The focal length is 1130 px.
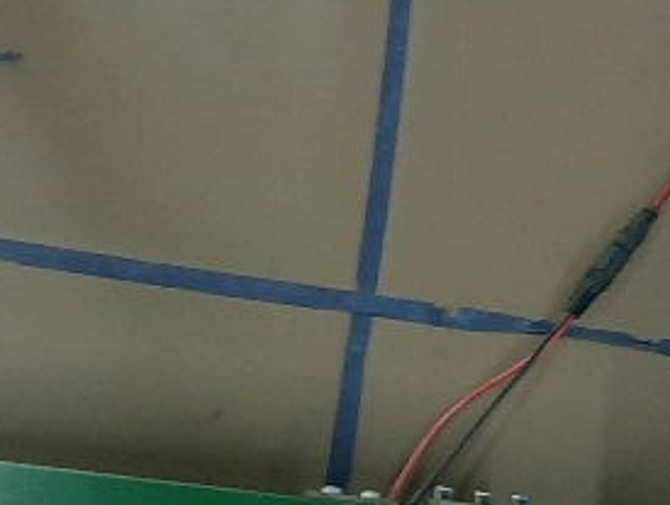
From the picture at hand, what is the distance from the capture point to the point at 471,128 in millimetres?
510

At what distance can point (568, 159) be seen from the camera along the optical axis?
20.01 inches

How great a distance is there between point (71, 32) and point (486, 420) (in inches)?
9.75

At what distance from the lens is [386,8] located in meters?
0.521

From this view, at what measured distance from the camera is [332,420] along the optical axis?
0.479 meters

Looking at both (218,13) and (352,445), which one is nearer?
(352,445)

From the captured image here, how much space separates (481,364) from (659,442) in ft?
0.277

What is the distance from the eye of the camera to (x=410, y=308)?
1.611ft

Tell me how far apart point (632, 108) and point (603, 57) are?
2.7 cm

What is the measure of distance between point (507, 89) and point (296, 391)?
0.544 ft

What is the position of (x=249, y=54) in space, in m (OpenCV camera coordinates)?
(-0.037, -0.087, 0.514)

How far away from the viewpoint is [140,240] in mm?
493

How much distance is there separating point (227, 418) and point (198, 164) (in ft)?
0.366

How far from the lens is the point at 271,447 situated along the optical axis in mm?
475

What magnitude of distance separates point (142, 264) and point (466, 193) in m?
0.144

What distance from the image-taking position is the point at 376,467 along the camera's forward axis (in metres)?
0.475

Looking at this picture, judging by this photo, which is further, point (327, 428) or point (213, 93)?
point (213, 93)

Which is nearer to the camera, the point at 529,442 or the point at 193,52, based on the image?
the point at 529,442

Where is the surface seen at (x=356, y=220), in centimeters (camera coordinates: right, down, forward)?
(1.0, -1.4, 49.9)

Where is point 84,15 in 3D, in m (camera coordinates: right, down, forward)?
(-0.110, -0.103, 0.515)

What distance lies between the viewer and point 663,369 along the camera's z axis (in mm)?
489
